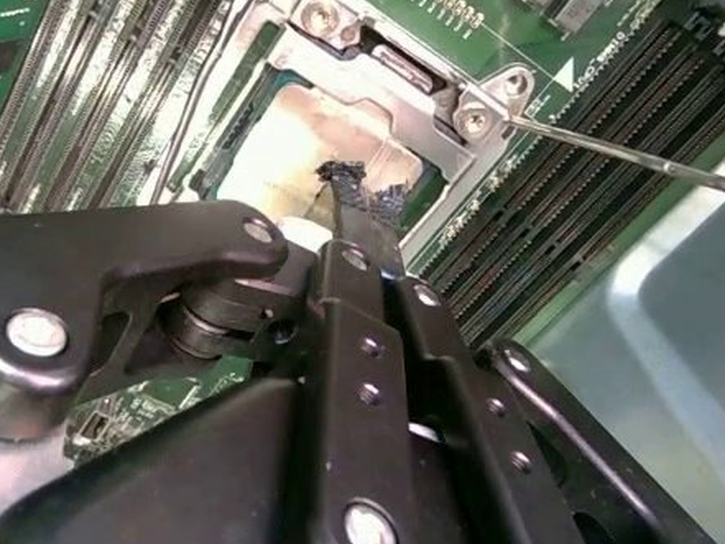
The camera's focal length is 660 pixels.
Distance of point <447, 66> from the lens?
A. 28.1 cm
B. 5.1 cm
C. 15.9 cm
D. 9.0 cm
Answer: C. 15.9 cm
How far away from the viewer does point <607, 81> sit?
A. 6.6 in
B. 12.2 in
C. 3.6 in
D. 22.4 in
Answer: A. 6.6 in
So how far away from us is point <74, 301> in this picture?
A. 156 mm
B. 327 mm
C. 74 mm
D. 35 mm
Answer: C. 74 mm
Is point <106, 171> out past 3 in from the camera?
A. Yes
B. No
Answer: A. Yes
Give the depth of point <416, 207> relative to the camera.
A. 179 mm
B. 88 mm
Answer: A. 179 mm
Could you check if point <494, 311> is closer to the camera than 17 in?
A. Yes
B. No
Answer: A. Yes
